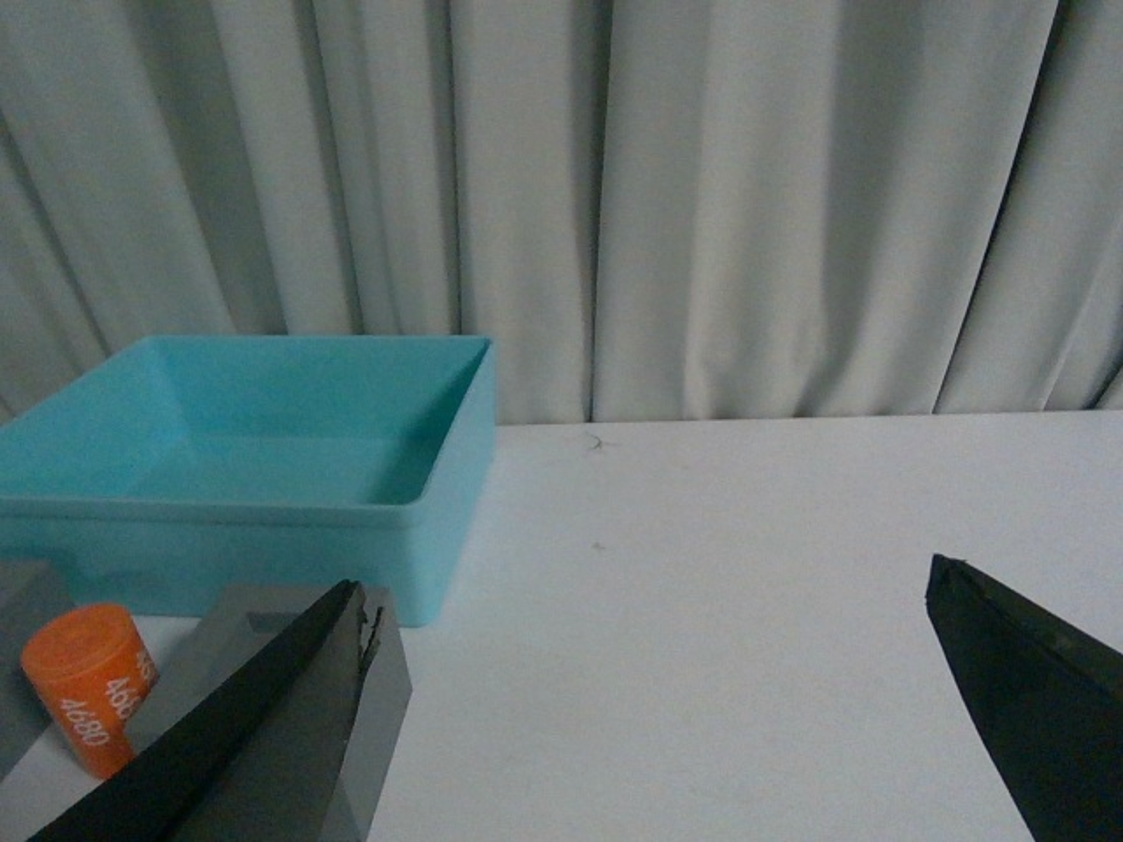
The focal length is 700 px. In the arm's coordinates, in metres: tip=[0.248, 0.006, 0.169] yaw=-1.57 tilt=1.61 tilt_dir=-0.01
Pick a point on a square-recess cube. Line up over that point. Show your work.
Square-recess cube: at (376, 723)
Spot straight below the gripper: below the picture
Gap right in the picture ≈ -0.106 m
Gap up in the picture ≈ 0.158 m
Picture right, in the arm's axes = (cos(yaw), sin(yaw)) = (cos(-1.57), sin(-1.57)) = (0.001, -1.000)
Picture up, in the arm's axes = (-sin(yaw), cos(yaw)) = (1.000, 0.001)
Move = gap right × picture right + gap up × picture up = -0.106 × (0.001, -1.000) + 0.158 × (1.000, 0.001) = (0.158, 0.106) m
New position = tip + move = (0.248, 0.006) + (0.158, 0.106) = (0.406, 0.112) m
Length of the move = √(0.158² + 0.106²) = 0.190 m
Lined up already (within 0.02 m)? 0.190 ≥ 0.02, so no
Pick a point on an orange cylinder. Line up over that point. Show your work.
Orange cylinder: at (90, 688)
Spot straight below the gripper: below the picture
Gap right in the picture ≈ -0.232 m
Gap up in the picture ≈ 0.149 m
Picture right, in the arm's axes = (cos(yaw), sin(yaw)) = (cos(-1.57), sin(-1.57)) = (0.001, -1.000)
Picture up, in the arm's axes = (-sin(yaw), cos(yaw)) = (1.000, 0.001)
Move = gap right × picture right + gap up × picture up = -0.232 × (0.001, -1.000) + 0.149 × (1.000, 0.001) = (0.149, 0.232) m
New position = tip + move = (0.248, 0.006) + (0.149, 0.232) = (0.397, 0.238) m
Length of the move = √(0.149² + 0.232²) = 0.276 m
Lined up already (within 0.02 m)? 0.276 ≥ 0.02, so no
